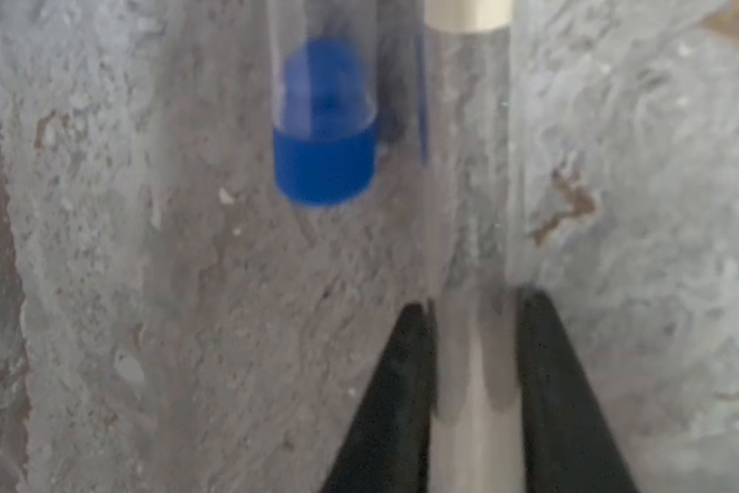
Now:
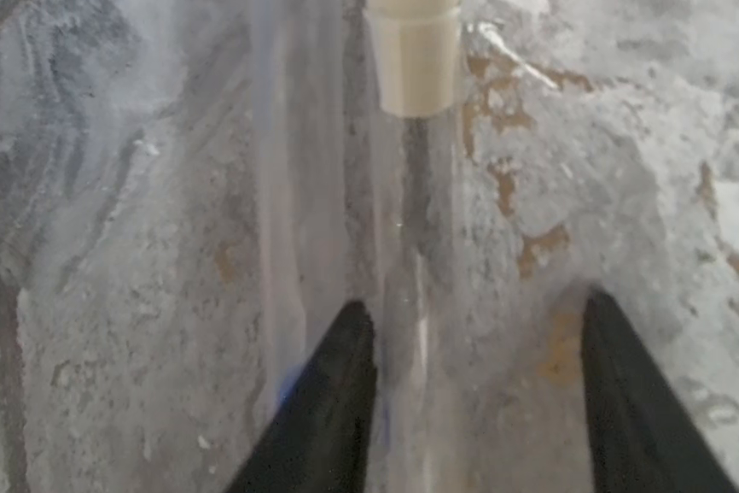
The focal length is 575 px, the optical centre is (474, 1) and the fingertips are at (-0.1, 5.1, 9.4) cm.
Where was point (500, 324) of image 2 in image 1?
out of view
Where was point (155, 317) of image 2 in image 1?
[159, 34]
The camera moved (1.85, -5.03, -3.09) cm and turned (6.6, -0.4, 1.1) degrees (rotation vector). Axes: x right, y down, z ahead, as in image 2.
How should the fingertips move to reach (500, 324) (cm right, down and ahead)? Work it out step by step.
Same point in image 1: out of view, so can't triangulate
Depth by eye ≈ 10.2 cm
Right of the camera ≈ 0.5 cm
Down from the camera ≈ 5.3 cm
Offset = (right, down, depth) − fingertips = (0.5, 5.3, 10.2) − (-0.1, 5.1, 9.4) = (0.6, 0.2, 0.8) cm
Is that point where the fingertips would close? maybe
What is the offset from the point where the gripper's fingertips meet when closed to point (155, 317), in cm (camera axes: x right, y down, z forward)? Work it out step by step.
Same point in image 1: (159, 34)
Lens distortion: small, but non-square pixels can throw off triangulation
Depth by eye ≈ 13.4 cm
Right of the camera ≈ -7.4 cm
Down from the camera ≈ 6.9 cm
Offset = (right, down, depth) − fingertips = (-7.4, 6.9, 13.4) − (-0.1, 5.1, 9.4) = (-7.3, 1.8, 4.0) cm
Is that point where the fingertips would close? no
